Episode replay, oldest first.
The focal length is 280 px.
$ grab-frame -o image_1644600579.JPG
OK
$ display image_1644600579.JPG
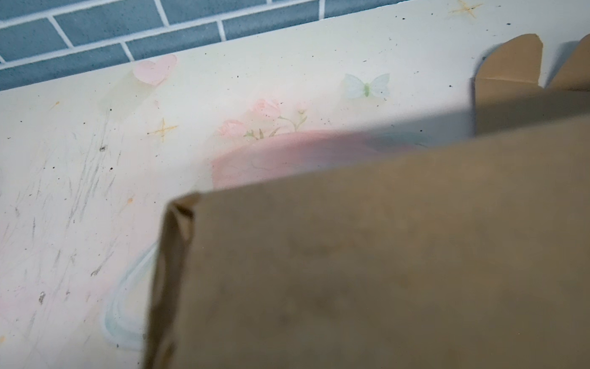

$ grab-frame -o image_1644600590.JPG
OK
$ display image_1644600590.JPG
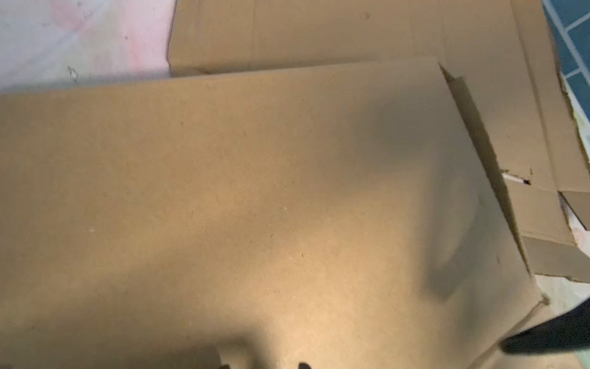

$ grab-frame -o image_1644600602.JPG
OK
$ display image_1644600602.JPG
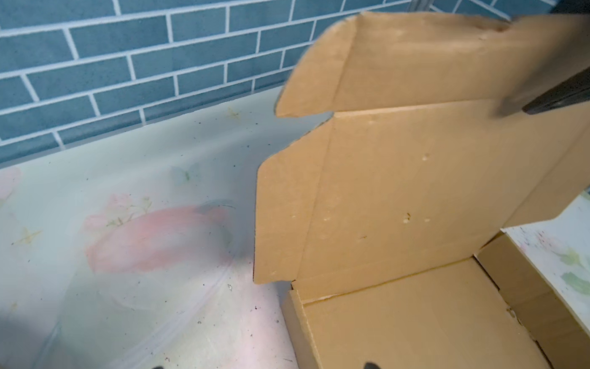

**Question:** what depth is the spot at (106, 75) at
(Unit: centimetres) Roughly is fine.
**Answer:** 39 cm

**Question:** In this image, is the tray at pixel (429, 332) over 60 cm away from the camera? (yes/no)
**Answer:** no

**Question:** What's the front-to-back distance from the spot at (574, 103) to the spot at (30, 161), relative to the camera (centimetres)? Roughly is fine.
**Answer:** 15 cm

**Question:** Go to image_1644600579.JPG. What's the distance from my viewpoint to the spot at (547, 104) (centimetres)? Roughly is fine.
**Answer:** 26 cm

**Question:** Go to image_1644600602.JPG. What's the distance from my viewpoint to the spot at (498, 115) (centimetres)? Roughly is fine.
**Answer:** 22 cm

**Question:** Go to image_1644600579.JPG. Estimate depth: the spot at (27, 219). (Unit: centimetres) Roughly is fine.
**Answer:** 22 cm

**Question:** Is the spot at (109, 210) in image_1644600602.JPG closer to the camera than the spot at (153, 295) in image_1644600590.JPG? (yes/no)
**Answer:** no

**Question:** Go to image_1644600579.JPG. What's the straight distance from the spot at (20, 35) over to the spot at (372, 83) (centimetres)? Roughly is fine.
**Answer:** 41 cm

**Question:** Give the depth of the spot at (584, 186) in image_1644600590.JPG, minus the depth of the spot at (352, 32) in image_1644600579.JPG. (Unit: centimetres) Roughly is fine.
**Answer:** 6 cm

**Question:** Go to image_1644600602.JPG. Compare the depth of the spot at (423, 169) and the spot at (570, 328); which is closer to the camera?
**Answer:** the spot at (423, 169)

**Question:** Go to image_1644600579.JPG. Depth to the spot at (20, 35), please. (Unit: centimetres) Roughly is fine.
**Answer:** 32 cm

